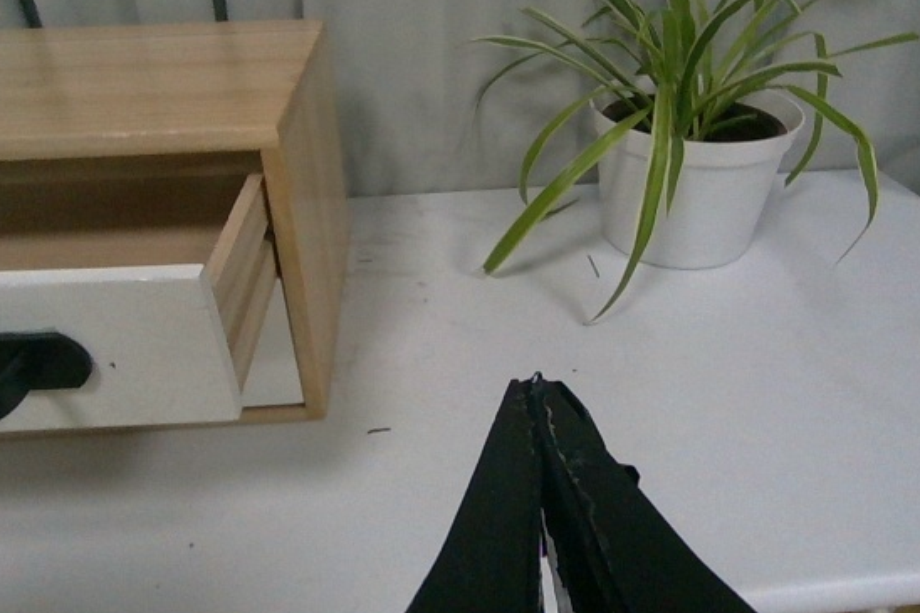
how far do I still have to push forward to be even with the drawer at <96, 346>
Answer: 13.1 centimeters
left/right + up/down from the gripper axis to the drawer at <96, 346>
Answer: left: 14.8 centimeters, down: 9.8 centimeters
